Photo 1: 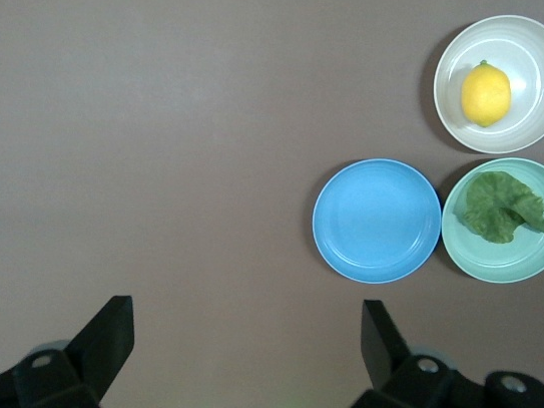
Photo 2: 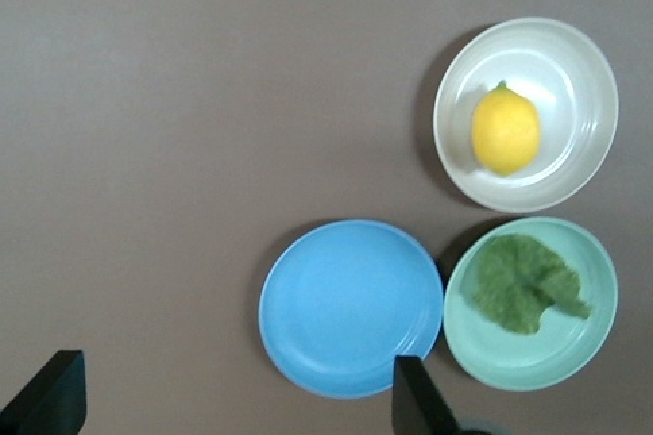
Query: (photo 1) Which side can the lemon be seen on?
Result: Right
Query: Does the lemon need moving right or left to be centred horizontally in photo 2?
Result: Left
